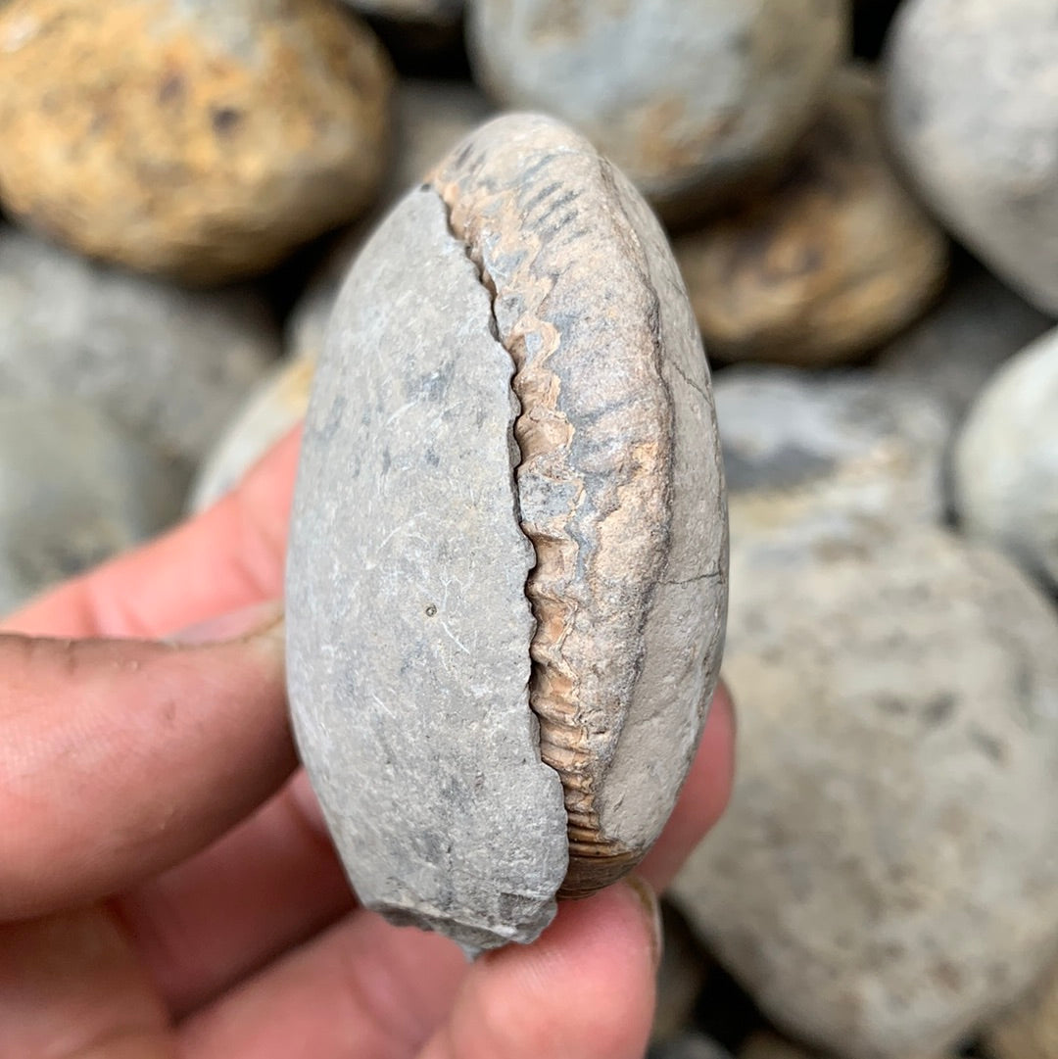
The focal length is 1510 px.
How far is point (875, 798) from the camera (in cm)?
18.5
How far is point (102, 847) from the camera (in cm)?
14.5
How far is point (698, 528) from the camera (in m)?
0.121
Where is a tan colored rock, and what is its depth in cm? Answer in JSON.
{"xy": [818, 249], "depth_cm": 22.9}
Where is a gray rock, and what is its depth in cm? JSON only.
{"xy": [458, 535], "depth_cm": 12.0}
